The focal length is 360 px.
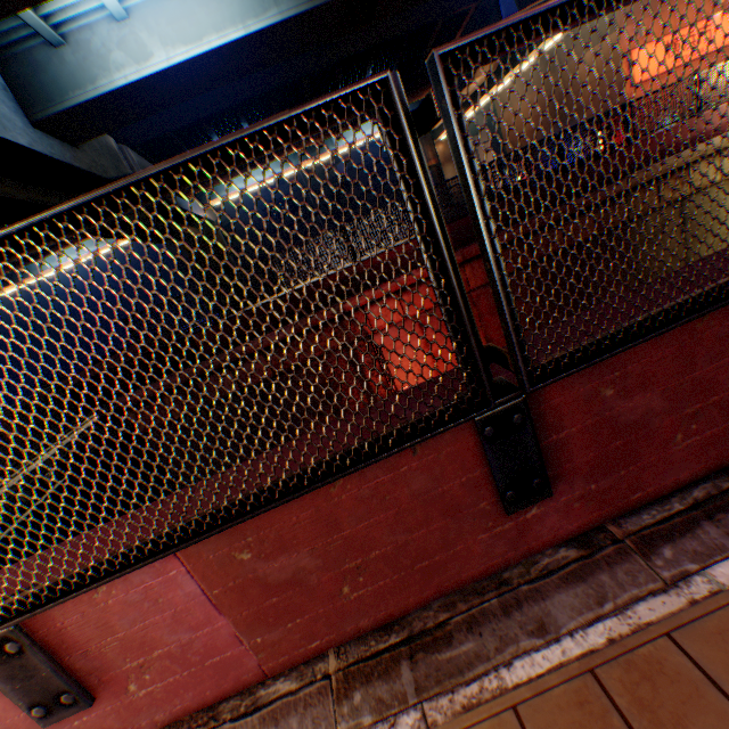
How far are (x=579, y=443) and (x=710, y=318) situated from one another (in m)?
0.83

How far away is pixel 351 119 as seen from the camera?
111 cm

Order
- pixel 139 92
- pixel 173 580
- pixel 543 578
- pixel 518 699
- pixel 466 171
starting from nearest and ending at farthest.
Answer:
pixel 466 171
pixel 518 699
pixel 173 580
pixel 543 578
pixel 139 92

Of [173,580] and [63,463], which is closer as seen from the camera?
[173,580]

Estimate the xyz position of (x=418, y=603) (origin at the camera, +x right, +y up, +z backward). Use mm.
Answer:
(286, -1260, -1925)

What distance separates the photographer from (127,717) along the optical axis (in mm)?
1842

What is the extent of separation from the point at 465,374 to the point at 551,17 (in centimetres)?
115

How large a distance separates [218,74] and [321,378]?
9981mm

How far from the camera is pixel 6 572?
77.4 inches

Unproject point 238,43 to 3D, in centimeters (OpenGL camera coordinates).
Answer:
(-353, 898, -1021)

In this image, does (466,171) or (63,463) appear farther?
(63,463)

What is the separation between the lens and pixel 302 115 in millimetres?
1076

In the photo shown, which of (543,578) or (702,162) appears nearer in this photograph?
(543,578)

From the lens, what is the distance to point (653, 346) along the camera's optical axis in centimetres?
170

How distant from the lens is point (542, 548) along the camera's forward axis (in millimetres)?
1950

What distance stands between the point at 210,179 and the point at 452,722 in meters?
2.22

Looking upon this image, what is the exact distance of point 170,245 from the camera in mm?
40000

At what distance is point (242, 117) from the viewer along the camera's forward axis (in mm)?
18281

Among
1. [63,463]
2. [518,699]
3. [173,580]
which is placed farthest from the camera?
[63,463]

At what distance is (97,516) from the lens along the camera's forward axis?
12.7 m

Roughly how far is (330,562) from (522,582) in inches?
38.4

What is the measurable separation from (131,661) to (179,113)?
21015 millimetres

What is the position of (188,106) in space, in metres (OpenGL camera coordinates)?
(-8.02, 11.76, -16.61)
